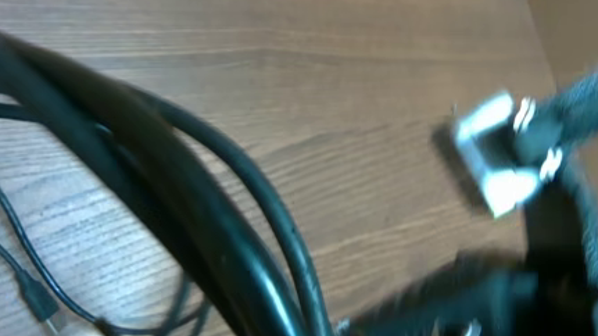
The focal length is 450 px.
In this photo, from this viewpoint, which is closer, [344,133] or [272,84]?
[272,84]

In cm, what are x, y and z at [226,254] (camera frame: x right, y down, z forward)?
(-1.0, 1.2, 6.2)

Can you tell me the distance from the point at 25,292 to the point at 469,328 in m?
0.30

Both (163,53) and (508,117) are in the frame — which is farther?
(163,53)

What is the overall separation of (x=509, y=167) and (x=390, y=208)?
1.275 ft

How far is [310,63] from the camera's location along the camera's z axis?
1.721 ft

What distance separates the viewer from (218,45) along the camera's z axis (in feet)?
1.53

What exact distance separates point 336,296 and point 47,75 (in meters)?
0.42

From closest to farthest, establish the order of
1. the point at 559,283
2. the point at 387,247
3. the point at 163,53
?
the point at 559,283
the point at 163,53
the point at 387,247

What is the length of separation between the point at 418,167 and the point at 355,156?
104 millimetres

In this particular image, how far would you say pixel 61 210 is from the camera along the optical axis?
35.2cm

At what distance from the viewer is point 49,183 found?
0.35m

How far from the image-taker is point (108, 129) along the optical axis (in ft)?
0.23

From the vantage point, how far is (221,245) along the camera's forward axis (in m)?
0.06

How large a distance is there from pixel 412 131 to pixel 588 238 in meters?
0.46

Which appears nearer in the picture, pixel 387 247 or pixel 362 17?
pixel 387 247

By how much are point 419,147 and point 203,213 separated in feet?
1.82

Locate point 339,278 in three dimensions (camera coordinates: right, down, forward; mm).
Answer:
(43, 116, 467)

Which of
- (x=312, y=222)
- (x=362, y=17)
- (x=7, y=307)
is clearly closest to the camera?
(x=7, y=307)

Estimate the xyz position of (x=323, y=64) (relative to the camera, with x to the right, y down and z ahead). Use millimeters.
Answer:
(31, -121, 536)

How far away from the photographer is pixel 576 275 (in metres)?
0.14

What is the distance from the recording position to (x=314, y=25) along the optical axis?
544 mm

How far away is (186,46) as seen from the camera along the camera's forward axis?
446 mm
